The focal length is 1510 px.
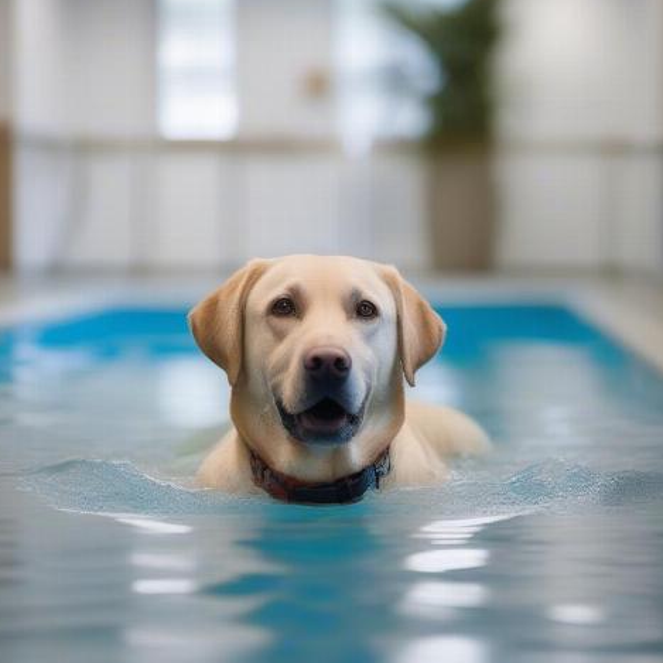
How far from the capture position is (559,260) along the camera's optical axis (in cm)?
1480

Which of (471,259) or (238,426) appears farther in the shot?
(471,259)

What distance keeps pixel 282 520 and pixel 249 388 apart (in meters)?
0.29

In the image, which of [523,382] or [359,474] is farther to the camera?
[523,382]

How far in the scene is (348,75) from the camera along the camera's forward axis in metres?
14.9

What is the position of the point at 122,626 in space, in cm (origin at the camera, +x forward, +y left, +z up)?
(228, 32, -45)

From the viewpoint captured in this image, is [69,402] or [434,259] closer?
[69,402]

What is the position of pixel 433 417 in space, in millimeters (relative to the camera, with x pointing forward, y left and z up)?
(4336, -293, -248)

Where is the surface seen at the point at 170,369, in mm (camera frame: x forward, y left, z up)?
(7492, 800, -189)

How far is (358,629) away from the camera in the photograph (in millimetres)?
2280

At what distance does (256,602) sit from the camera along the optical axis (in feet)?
8.02

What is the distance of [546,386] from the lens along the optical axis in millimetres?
6529

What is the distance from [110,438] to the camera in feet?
16.0

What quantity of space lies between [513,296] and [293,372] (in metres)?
7.73

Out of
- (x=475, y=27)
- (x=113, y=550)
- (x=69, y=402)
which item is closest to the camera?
(x=113, y=550)

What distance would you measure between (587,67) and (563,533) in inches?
486

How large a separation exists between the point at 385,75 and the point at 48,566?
40.8 feet

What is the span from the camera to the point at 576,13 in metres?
14.8

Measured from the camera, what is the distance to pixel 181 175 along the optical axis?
1482 centimetres

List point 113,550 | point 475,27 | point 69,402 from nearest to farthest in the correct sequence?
point 113,550, point 69,402, point 475,27

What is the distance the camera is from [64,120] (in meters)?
15.0

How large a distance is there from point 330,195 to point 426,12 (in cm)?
197

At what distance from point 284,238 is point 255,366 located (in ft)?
37.2
